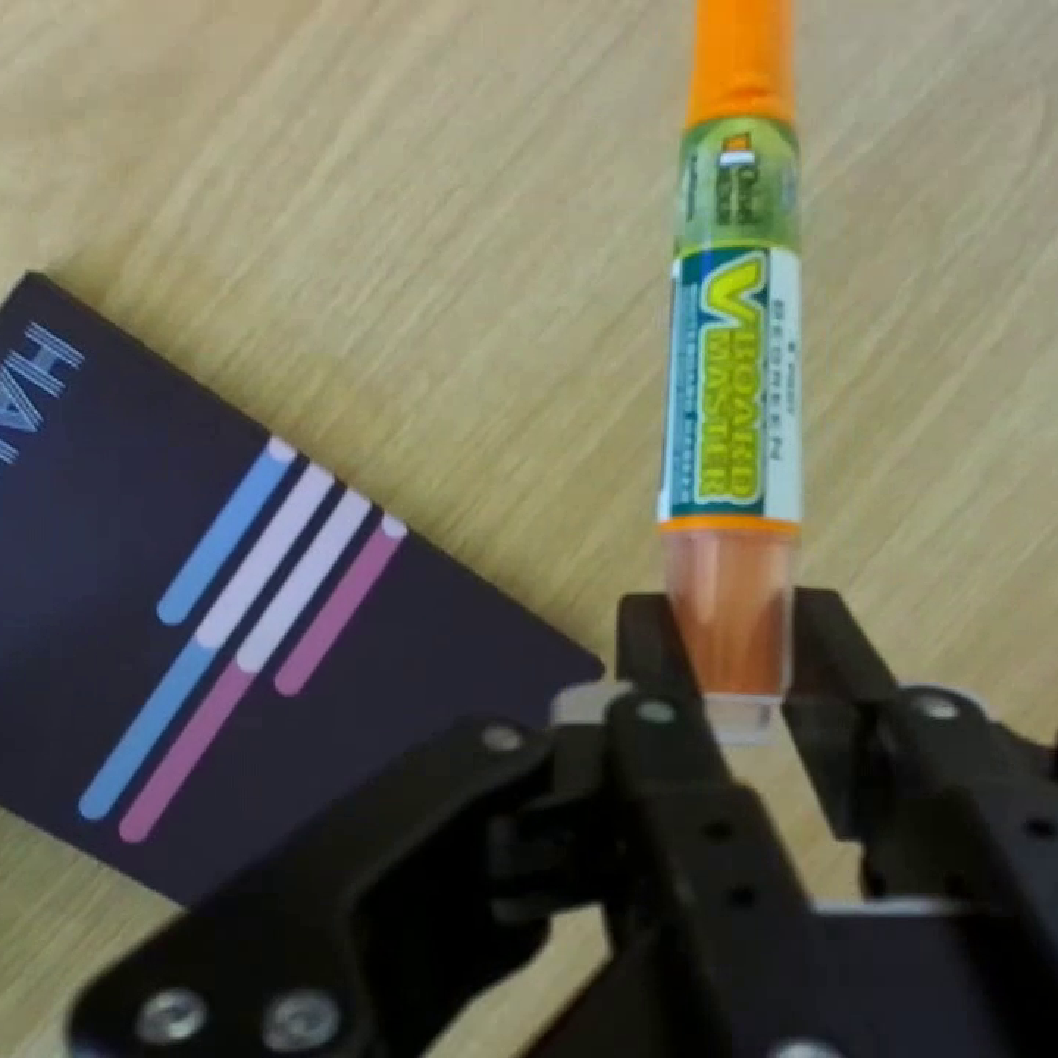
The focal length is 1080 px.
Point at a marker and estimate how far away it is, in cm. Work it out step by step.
Position in the image: (729, 512)
Endpoints: (669, 367), (798, 367)
Apparent size = 798 - 669 = 129 px
Actual size ≈ 2.0 cm
Distance from the camera = focal length * actual size / apparent size = 1080 * 2.0 / 129 = 16.7 cm
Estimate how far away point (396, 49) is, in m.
0.323
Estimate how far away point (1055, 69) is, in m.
0.380
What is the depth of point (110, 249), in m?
0.310
